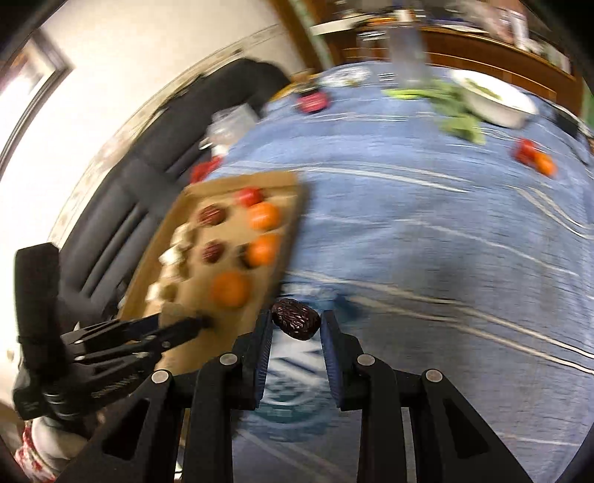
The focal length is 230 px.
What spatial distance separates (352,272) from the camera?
199 millimetres

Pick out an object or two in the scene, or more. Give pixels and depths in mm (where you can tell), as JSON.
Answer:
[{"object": "blue cloth", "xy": [427, 242], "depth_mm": 181}, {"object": "white bowl", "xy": [494, 100]}, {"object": "dark wrinkled red date", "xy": [296, 318], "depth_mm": 118}, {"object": "tray", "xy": [293, 208], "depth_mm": 235}]

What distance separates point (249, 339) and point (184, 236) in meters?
0.24

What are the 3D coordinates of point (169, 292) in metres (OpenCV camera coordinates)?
(-0.159, 0.046, 0.259)

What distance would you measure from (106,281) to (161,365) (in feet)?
3.39

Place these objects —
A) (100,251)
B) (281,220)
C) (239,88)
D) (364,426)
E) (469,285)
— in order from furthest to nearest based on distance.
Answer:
(239,88) > (100,251) > (281,220) > (469,285) > (364,426)

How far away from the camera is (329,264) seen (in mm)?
211

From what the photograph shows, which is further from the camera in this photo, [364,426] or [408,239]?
[408,239]

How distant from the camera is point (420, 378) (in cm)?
6.5

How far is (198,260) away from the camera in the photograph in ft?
0.92

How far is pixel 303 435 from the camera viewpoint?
0.14 meters

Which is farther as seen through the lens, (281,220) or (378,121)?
(378,121)

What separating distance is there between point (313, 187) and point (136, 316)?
1.001 feet

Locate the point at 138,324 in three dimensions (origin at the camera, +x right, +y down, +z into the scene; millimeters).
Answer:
(-145, 63, 171)

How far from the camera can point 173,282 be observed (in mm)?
268

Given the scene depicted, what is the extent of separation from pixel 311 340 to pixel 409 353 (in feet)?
0.27

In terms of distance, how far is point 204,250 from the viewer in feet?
0.86

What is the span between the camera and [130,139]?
0.84 meters
